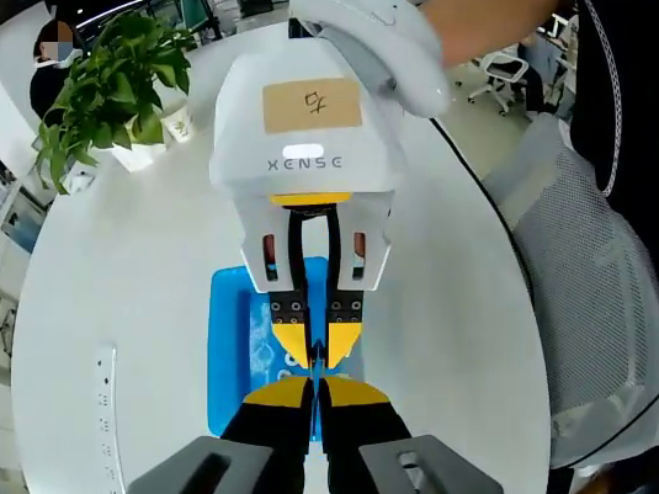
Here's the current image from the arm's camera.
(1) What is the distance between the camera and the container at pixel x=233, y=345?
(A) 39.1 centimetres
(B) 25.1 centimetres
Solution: B
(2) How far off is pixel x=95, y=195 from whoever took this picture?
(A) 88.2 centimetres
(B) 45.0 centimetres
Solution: B
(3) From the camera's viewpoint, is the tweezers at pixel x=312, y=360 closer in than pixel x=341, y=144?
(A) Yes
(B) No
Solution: B
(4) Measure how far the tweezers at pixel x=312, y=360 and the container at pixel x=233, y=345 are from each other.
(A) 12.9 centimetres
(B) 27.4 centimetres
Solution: A
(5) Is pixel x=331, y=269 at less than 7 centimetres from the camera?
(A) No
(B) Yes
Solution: A
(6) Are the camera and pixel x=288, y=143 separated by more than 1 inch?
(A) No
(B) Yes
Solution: B
